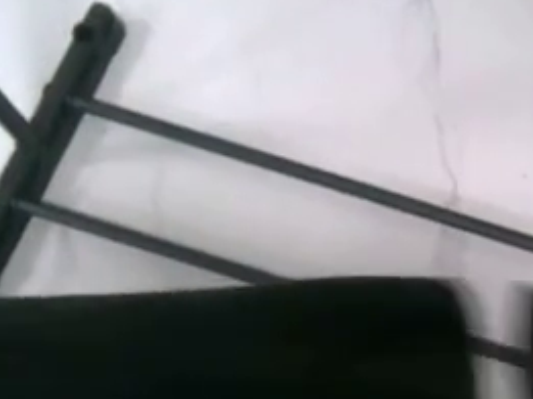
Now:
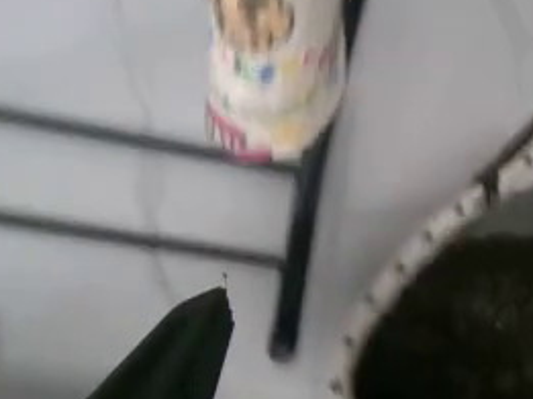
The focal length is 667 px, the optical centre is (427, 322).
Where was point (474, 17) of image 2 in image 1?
out of view
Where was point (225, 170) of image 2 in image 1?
out of view
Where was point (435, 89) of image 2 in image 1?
out of view
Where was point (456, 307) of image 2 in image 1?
out of view
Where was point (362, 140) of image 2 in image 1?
out of view
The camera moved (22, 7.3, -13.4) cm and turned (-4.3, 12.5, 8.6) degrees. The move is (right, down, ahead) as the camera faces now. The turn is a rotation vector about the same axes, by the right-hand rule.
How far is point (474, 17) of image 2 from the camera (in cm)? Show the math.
In image 1: out of view, so can't triangulate
Depth by eye ≈ 110.9 cm
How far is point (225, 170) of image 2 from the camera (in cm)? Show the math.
In image 1: out of view, so can't triangulate
Depth by eye ≈ 94.0 cm
